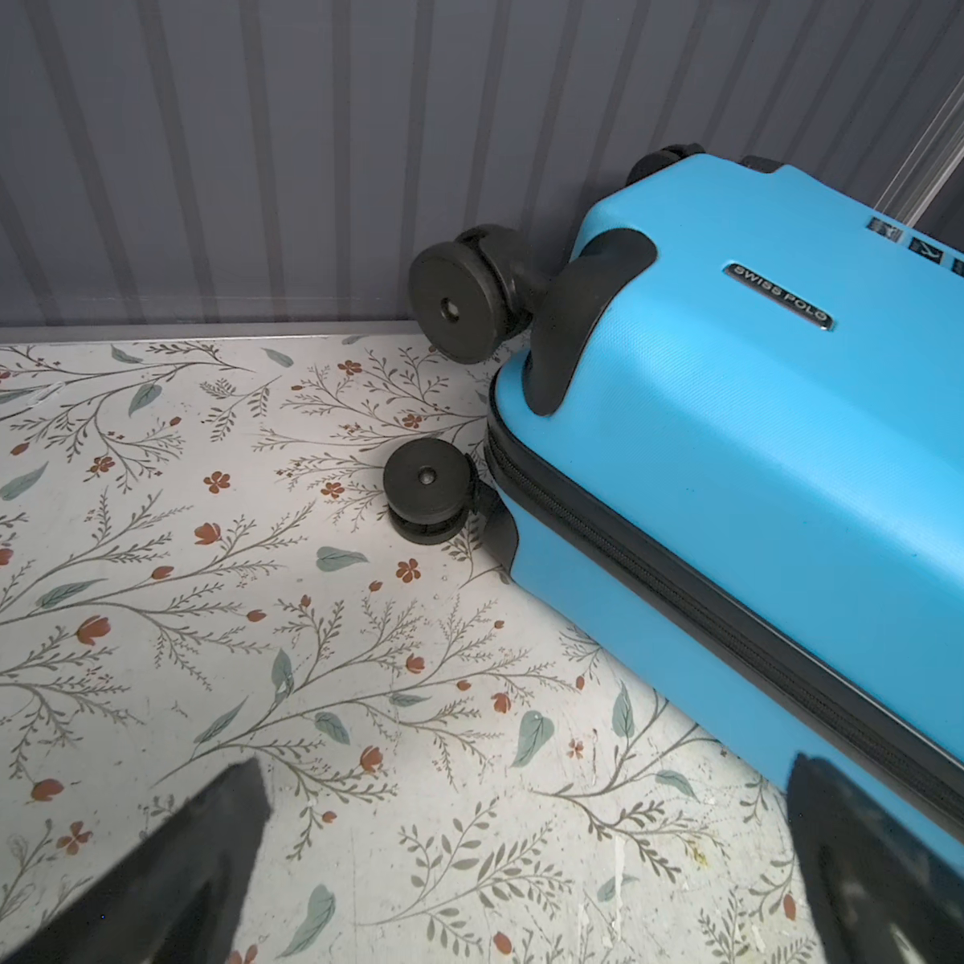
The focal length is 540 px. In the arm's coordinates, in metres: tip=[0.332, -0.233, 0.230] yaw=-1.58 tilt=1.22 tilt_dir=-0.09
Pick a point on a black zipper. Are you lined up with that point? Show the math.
Black zipper: pixel (853, 720)
Spot straight below the gripper: (415, 936)
Error right in the image ≈ 0.167 m
Error up in the image ≈ 0.059 m
Image right, in the arm's axes = (cos(yaw), sin(yaw)) = (cos(-1.58), sin(-1.58)) = (-0.009, -1.000)
Image up, in the arm's axes = (-sin(yaw), cos(yaw)) = (1.000, -0.009)
Move = error right × image right + error up × image up = 0.167 × (-0.009, -1.000) + 0.059 × (1.000, -0.009) = (0.057, -0.168) m
New position = tip + move = (0.332, -0.233) + (0.057, -0.168) = (0.389, -0.401) m
Length of the move = √(0.057² + (-0.168)²) = 0.177 m
Lined up (within 0.02 m)? 0.177 ≥ 0.02, so no
